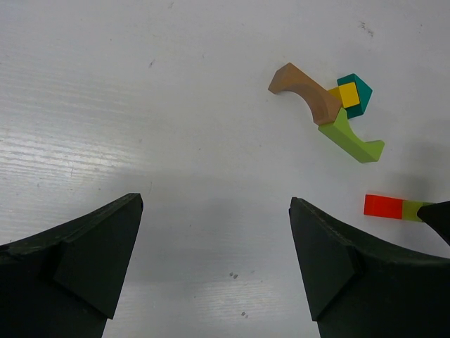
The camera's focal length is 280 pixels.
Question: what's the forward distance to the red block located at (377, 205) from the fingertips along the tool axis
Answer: 9.5 cm

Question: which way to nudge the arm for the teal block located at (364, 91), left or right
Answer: Right

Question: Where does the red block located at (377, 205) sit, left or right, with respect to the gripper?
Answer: Right

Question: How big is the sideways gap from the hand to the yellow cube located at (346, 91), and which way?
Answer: 13.6 cm to the right

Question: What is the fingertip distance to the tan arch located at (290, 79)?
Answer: 17.7 cm

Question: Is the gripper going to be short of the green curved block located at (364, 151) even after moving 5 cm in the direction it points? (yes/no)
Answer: Yes

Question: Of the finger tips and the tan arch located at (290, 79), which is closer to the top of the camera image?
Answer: The tan arch located at (290, 79)

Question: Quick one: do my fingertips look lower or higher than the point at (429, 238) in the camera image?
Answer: Higher

